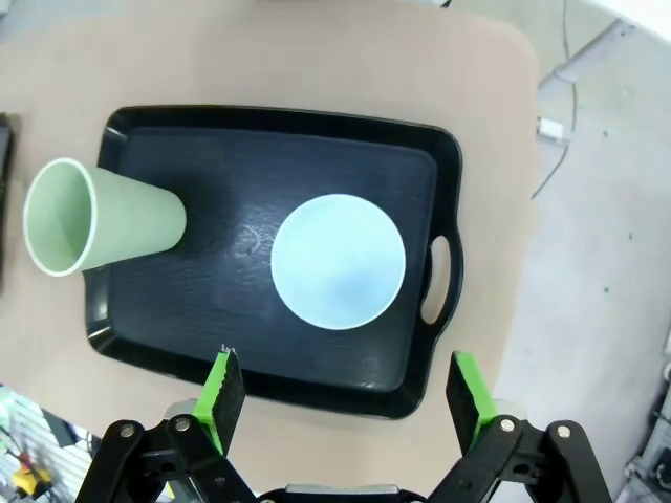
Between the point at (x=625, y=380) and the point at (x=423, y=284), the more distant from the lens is the point at (x=625, y=380).
